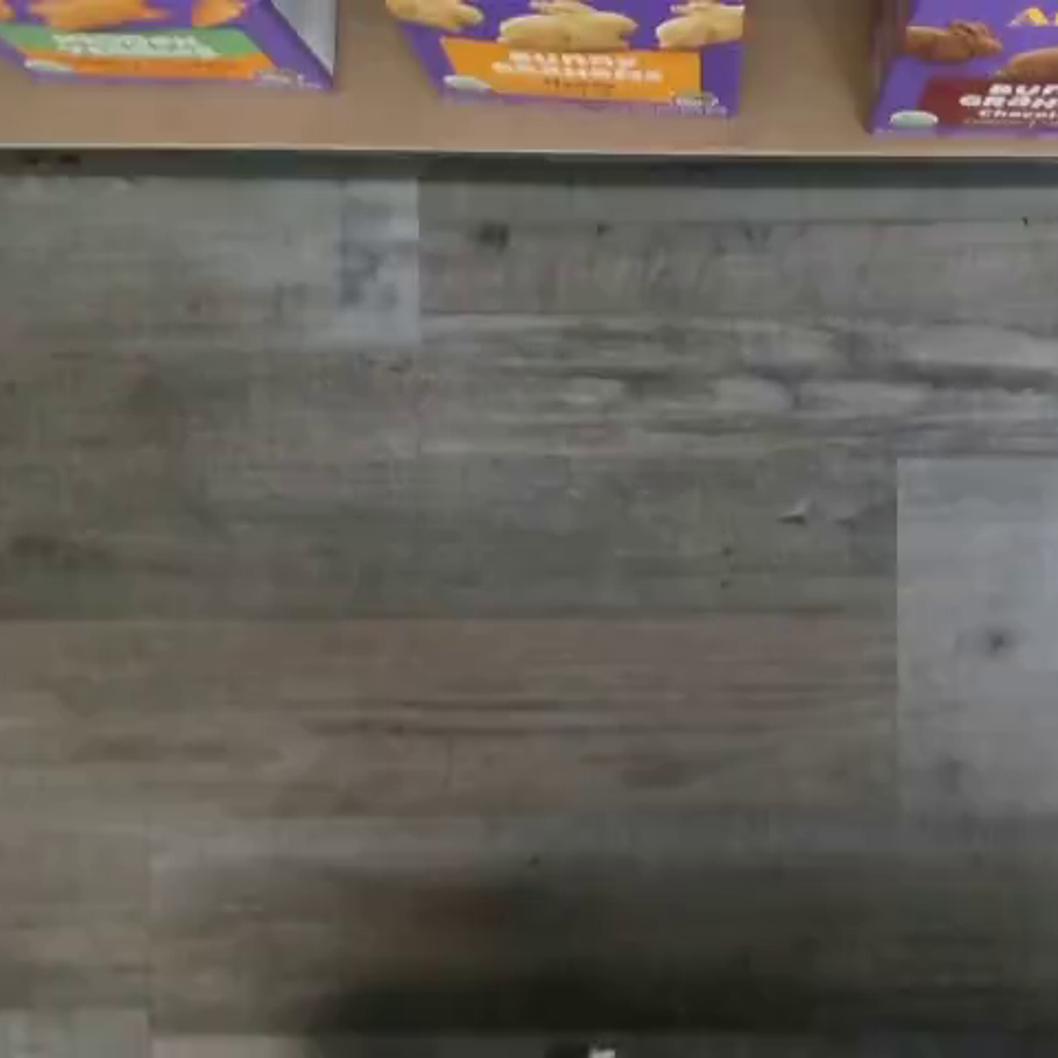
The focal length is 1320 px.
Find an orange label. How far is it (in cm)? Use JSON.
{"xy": [565, 76], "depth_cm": 56.9}
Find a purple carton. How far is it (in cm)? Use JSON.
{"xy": [620, 54], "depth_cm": 54.0}
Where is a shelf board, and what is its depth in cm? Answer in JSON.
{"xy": [805, 82], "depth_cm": 62.2}
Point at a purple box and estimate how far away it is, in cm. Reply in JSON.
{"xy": [966, 67], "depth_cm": 52.8}
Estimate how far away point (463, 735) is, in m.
0.688
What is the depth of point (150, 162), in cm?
68.8
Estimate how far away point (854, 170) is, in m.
0.689
